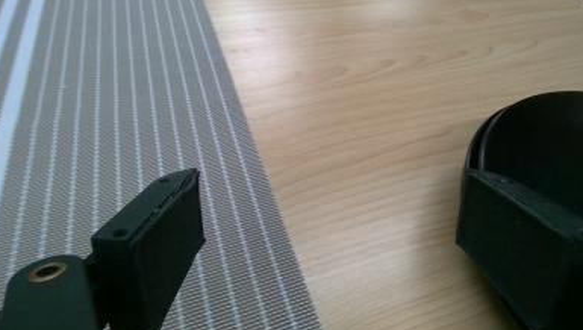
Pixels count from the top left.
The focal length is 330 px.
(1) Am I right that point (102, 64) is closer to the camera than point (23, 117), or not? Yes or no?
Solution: No.
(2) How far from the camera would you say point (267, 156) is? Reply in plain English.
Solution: I'd estimate 224 millimetres.
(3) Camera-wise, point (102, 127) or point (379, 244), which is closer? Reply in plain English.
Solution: Looks like point (379, 244).
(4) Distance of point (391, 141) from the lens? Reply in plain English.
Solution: Somewhere near 241 millimetres.
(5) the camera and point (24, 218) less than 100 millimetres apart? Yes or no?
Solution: No.
